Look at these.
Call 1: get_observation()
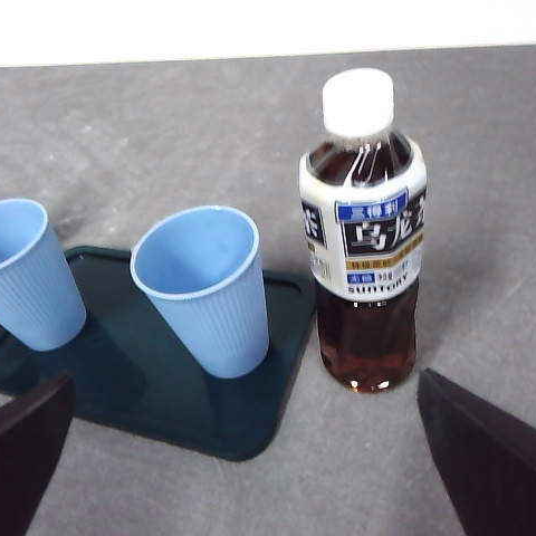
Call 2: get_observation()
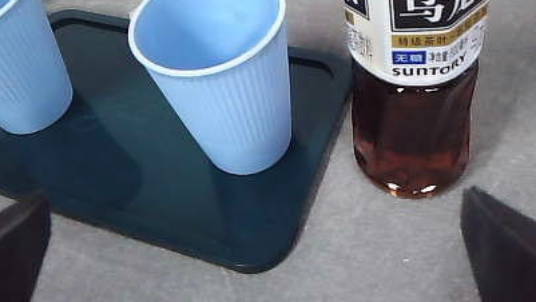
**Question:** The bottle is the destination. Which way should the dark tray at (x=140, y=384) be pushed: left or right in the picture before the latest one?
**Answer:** right

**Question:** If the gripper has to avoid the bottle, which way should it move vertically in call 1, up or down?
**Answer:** down

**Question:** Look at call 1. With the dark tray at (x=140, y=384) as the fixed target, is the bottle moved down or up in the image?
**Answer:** down

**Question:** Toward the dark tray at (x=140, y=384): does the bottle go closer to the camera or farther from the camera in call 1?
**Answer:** farther

